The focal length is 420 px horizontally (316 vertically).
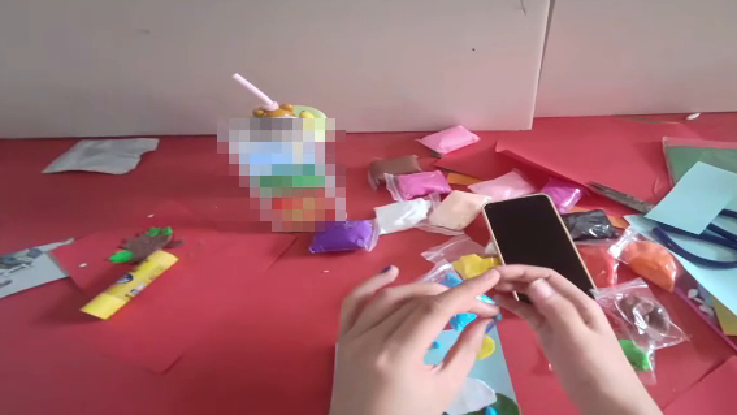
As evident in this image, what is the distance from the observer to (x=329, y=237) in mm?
472

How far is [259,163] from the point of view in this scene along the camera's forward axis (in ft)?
1.474

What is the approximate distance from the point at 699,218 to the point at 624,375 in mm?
286

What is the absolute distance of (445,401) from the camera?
21.4 centimetres

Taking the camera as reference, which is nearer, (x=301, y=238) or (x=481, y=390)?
(x=481, y=390)

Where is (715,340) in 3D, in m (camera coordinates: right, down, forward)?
(0.296, 0.151, 0.297)

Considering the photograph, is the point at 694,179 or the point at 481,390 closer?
the point at 481,390

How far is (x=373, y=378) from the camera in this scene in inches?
7.79

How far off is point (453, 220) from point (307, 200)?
0.172 metres

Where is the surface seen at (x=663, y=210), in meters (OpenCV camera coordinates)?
(0.321, 0.002, 0.404)

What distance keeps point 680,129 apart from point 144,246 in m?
0.706

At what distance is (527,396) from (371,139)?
0.466 meters

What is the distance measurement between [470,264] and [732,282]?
0.811 feet

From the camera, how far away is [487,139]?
56.8cm

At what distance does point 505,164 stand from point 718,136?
0.298 m

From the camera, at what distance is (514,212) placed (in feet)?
1.430

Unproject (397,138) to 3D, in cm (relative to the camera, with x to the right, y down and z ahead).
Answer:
(4.3, -12.8, 60.6)

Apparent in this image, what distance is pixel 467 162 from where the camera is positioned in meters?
0.540

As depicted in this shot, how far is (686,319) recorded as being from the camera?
318 millimetres

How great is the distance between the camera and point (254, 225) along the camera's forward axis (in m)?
0.539
